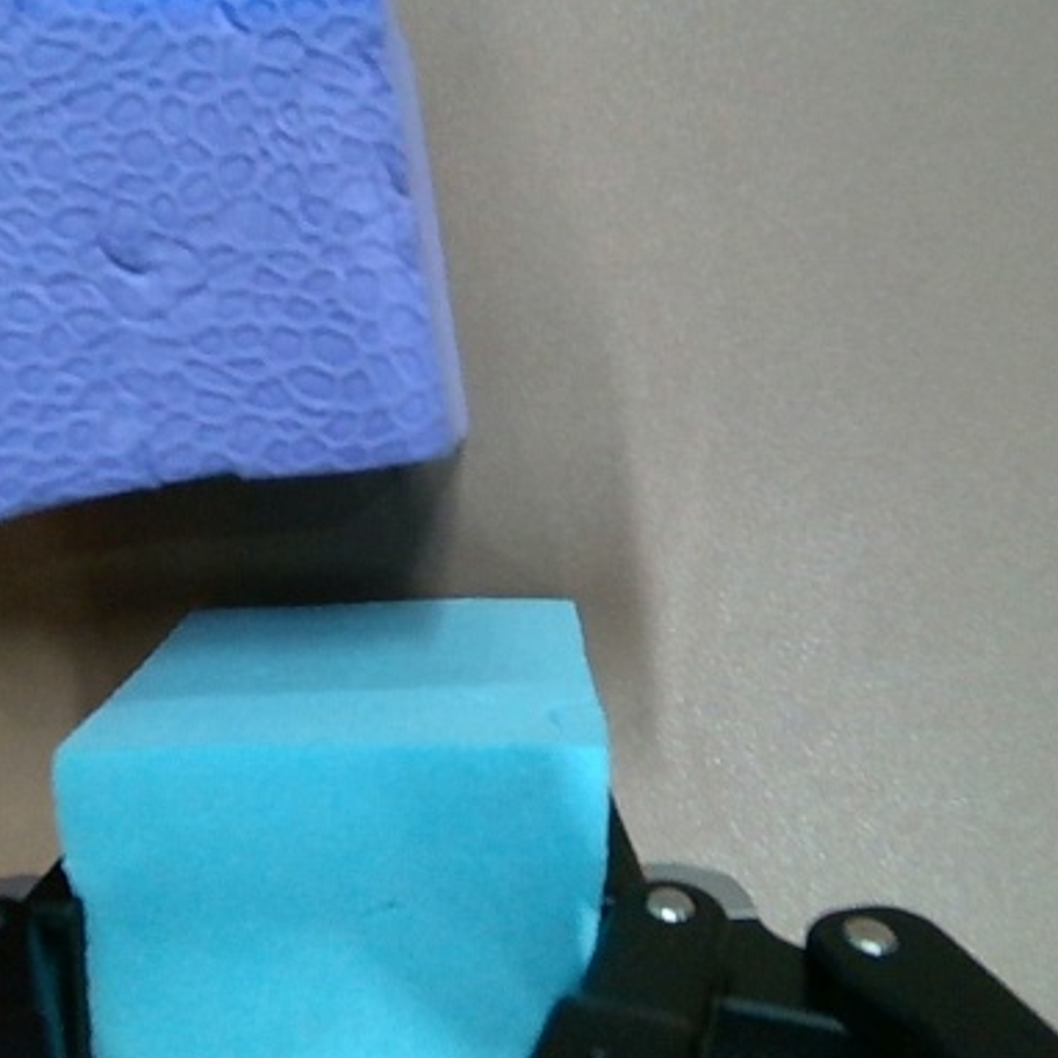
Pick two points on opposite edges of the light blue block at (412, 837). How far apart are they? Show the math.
Actual size ≈ 5.6 cm
Edge pixels: (62, 837), (605, 837)
Size in pixels = 605 − 62 = 543 px
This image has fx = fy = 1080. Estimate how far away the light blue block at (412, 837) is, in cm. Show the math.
Depth = focal length × actual size ÷ size in pixels = 1080 × 5.6 ÷ 543 = 11.1 cm
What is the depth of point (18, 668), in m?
0.176
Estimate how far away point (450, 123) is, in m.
0.170
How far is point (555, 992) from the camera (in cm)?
11.1
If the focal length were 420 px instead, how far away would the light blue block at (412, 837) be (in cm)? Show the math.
Depth = focal length × actual size ÷ size in pixels = 420 × 5.6 ÷ 543 = 4.3 cm
